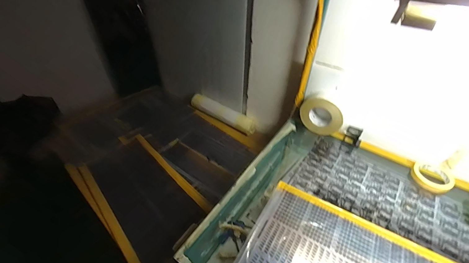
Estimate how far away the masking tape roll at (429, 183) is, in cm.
65.7
